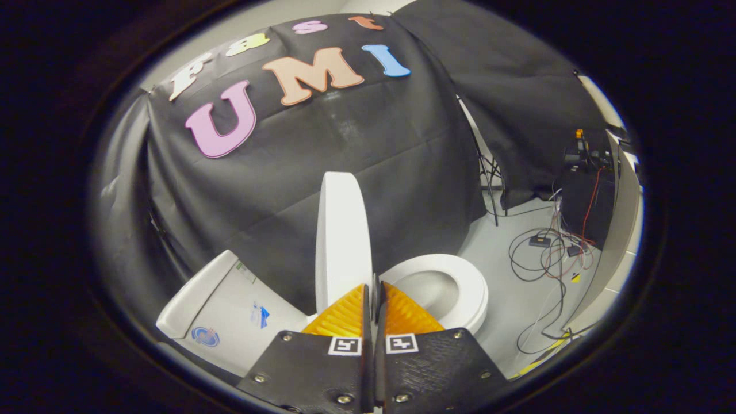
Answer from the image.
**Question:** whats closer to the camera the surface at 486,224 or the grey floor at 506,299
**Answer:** the grey floor at 506,299

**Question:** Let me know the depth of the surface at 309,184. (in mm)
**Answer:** around 640 mm

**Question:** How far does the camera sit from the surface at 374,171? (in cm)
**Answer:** around 70.1 cm

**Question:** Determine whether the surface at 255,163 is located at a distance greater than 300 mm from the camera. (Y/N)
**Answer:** Y

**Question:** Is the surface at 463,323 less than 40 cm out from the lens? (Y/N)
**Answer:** Y

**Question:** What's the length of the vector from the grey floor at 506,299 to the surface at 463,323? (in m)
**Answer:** around 0.445 m

